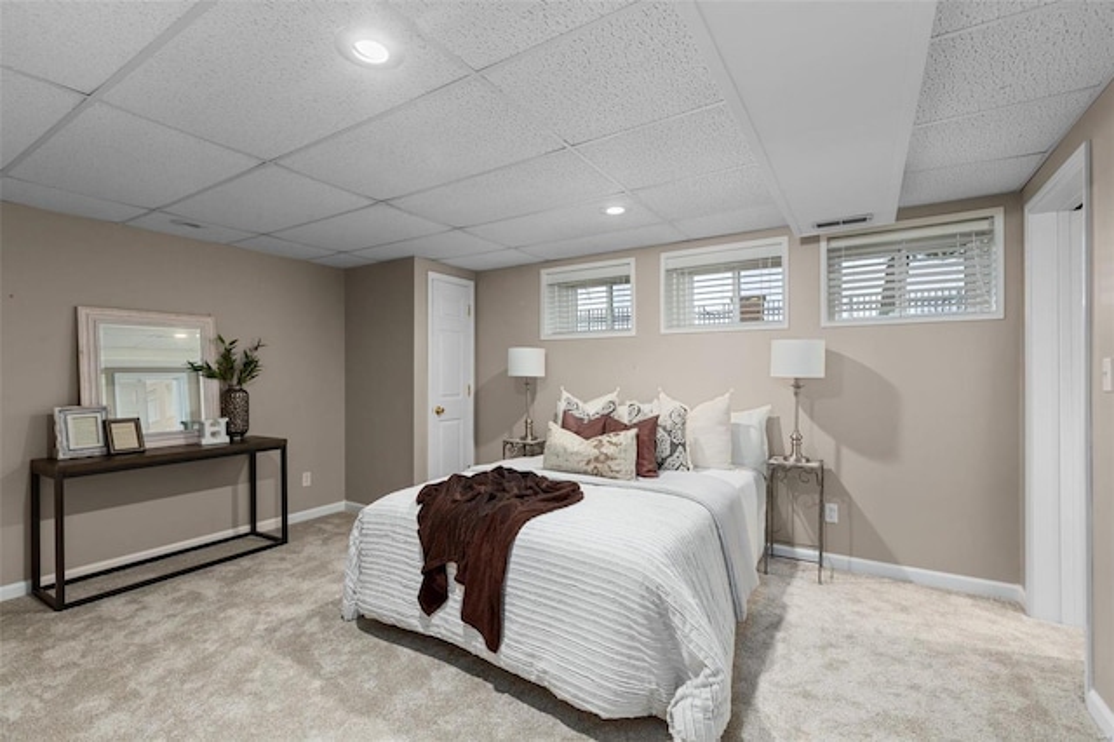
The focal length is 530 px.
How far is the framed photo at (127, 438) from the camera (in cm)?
345.5
